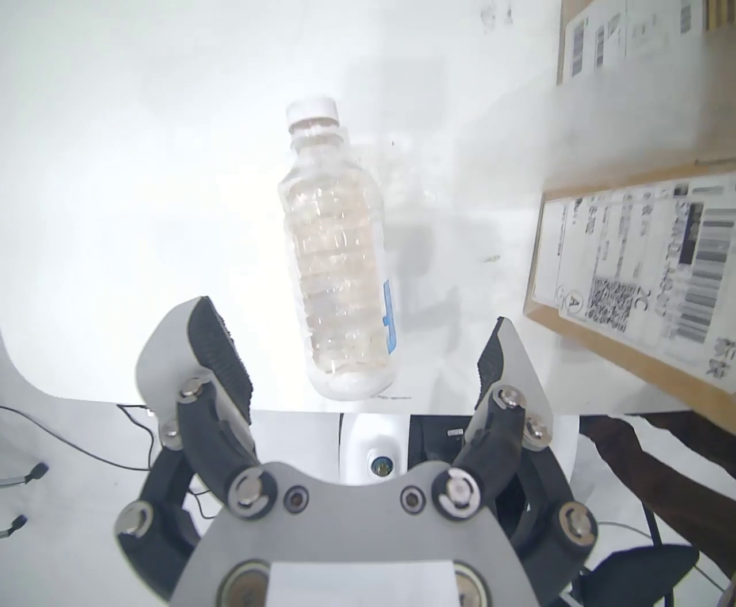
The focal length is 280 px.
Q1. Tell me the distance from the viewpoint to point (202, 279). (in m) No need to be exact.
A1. I'd estimate 0.22 m.

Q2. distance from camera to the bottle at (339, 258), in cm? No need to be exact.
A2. The camera is 16 cm from the bottle at (339, 258).

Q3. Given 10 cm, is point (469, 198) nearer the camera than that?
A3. No.

